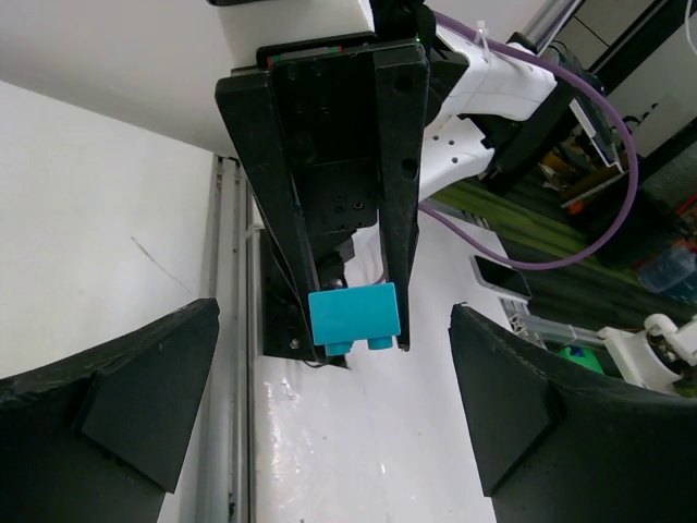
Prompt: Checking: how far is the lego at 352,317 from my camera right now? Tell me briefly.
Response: 15.6 centimeters.

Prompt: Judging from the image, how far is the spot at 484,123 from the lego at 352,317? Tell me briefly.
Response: It's about 40.8 centimeters.

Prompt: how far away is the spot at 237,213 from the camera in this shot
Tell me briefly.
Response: It's 64.5 centimeters away.

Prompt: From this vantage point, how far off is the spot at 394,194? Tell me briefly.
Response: 18.1 centimeters from the camera.

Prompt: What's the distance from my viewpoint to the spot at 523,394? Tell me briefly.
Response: Maybe 8.6 centimeters.

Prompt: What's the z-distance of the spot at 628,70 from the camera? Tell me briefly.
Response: I'd say 305.6 centimeters.

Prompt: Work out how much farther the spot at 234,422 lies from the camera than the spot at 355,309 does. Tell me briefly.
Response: Looks like 28.8 centimeters.

